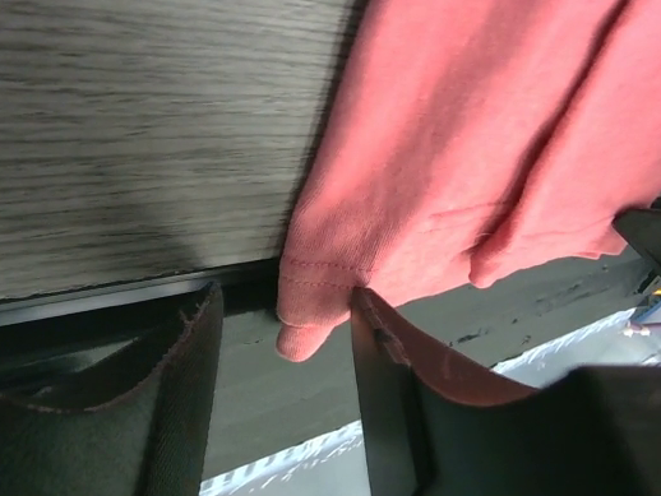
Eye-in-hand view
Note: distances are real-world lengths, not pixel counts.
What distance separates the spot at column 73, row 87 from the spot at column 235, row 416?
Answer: 14.3cm.
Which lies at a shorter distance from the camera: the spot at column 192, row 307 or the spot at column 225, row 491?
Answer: The spot at column 192, row 307.
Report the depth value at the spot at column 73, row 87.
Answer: 8.4cm.
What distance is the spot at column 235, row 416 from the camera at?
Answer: 19.3cm.
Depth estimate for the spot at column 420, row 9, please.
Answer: 11.1cm.
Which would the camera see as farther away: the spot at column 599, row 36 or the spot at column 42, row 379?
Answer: The spot at column 599, row 36.
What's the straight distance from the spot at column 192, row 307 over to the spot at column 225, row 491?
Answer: 15.5cm.
